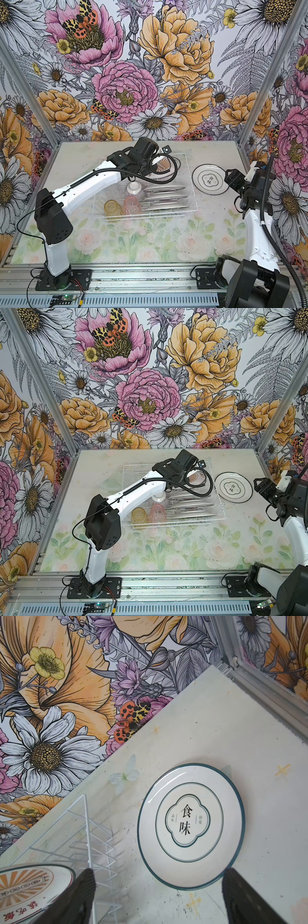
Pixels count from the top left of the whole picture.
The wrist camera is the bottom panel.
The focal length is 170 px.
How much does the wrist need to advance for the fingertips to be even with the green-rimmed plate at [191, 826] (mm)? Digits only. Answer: 171
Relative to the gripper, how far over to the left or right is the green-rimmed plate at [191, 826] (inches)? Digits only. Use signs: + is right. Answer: +2.4
